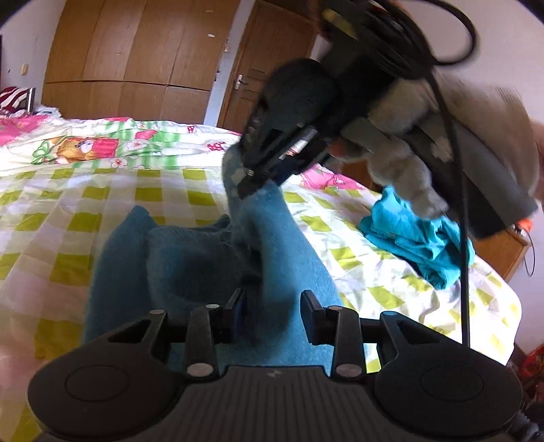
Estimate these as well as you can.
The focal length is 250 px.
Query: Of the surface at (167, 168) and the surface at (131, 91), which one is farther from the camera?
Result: The surface at (131, 91).
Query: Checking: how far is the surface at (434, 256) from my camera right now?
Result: Roughly 437 millimetres.
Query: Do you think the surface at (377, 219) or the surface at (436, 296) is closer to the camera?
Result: The surface at (436, 296).
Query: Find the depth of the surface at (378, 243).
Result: Roughly 538 millimetres.
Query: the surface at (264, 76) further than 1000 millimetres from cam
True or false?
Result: True.
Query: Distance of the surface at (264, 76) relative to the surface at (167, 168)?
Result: Roughly 2595 millimetres.
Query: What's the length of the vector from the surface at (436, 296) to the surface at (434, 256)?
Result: Roughly 87 millimetres.
